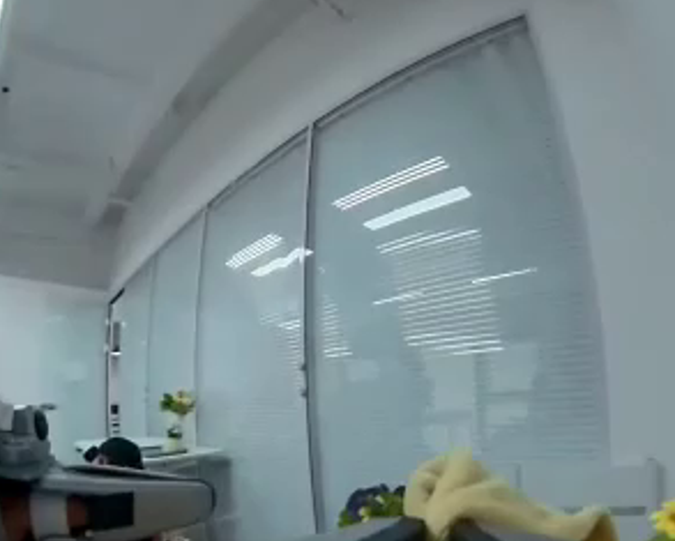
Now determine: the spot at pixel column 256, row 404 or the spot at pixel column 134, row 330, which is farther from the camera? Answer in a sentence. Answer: From the camera's viewpoint, the farther of the spot at pixel column 256, row 404 and the spot at pixel column 134, row 330 is the spot at pixel column 134, row 330.
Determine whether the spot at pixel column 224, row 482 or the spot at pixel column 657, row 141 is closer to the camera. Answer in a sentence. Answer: The nearer to the camera, of the spot at pixel column 224, row 482 and the spot at pixel column 657, row 141, is the spot at pixel column 657, row 141.
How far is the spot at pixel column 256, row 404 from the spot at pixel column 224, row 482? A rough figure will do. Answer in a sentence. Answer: The distance of the spot at pixel column 256, row 404 from the spot at pixel column 224, row 482 is about 0.6 metres.
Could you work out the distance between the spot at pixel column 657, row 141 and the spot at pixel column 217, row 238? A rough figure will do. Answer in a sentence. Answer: Between the spot at pixel column 657, row 141 and the spot at pixel column 217, row 238, the distance is 2.2 metres.
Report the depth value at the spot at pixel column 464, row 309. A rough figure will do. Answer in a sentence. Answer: The spot at pixel column 464, row 309 lies at roughly 1.0 metres from the camera.
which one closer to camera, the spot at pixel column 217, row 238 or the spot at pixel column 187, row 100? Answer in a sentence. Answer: Between the spot at pixel column 217, row 238 and the spot at pixel column 187, row 100, the lens is nearest to the spot at pixel column 217, row 238.
